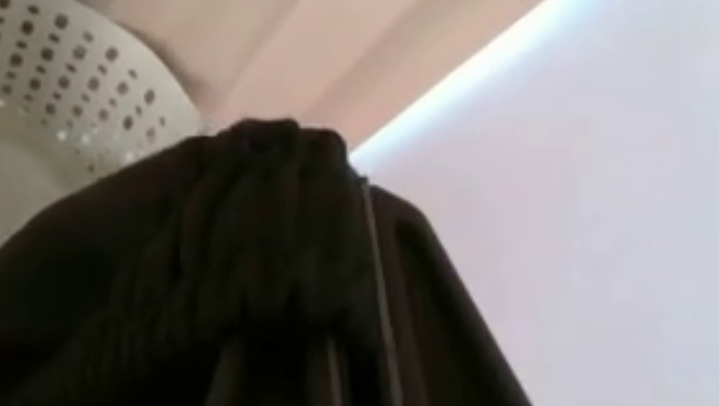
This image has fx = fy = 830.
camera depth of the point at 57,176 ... 117.8 centimeters.
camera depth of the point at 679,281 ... 74.1 centimeters.
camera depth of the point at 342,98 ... 112.4 centimeters.
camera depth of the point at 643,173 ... 79.6 centimeters.
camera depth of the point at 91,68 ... 104.9 centimeters.
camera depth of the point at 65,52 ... 103.7 centimeters.
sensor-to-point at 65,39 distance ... 102.1 centimeters.
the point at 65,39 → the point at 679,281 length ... 74.3 centimeters.
